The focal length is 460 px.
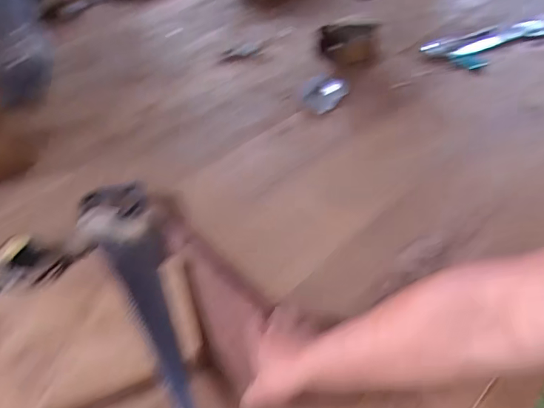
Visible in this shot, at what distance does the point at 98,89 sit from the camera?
1.10 meters

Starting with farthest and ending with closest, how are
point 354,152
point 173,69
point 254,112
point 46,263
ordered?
1. point 173,69
2. point 254,112
3. point 354,152
4. point 46,263

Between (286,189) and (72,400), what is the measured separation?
1.508 ft

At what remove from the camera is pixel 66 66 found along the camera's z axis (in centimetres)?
114.3

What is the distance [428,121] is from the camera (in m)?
0.98

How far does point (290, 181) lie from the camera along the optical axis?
0.86m

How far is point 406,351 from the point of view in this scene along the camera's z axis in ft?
1.33

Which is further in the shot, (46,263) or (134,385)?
(46,263)

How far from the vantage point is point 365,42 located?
1.09m

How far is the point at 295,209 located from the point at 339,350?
0.38 m

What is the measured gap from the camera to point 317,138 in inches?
37.84

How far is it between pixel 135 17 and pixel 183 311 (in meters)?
1.06

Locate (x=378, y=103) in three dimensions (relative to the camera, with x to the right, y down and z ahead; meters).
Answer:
(0.245, -0.231, 1.032)

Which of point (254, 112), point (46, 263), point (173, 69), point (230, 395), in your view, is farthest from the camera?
point (173, 69)

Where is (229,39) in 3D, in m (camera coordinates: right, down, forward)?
(-0.119, -0.474, 1.319)

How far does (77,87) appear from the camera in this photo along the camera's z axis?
43.74 inches

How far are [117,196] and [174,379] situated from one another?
0.36 meters

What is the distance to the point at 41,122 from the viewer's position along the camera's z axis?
1.06m

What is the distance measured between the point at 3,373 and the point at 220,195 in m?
0.40

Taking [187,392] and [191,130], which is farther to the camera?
[191,130]

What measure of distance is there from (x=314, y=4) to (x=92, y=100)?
73.1 centimetres

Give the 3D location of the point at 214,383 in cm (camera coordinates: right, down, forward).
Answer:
(-7.4, 23.3, 61.0)

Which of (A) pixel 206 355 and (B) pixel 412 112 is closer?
(A) pixel 206 355
